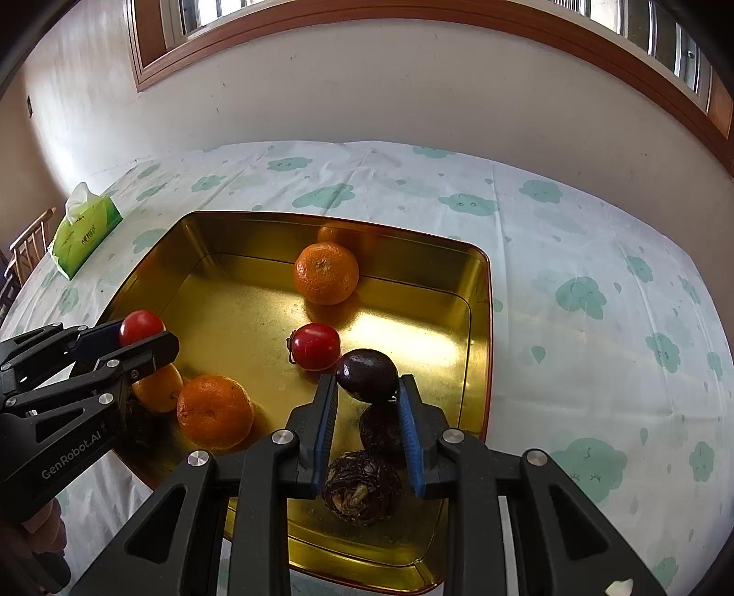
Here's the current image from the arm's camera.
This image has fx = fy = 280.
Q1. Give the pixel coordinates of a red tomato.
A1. (139, 325)

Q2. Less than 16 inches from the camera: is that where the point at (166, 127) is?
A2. no

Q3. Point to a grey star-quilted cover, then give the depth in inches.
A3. I can't spot any grey star-quilted cover.

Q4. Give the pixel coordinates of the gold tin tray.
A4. (220, 293)

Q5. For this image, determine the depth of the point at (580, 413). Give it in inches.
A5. I'd say 5.4 inches.

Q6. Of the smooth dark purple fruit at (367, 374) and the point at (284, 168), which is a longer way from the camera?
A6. The point at (284, 168) is deeper.

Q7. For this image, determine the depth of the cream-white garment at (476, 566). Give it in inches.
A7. I can't answer that: there isn't a cream-white garment in the photo.

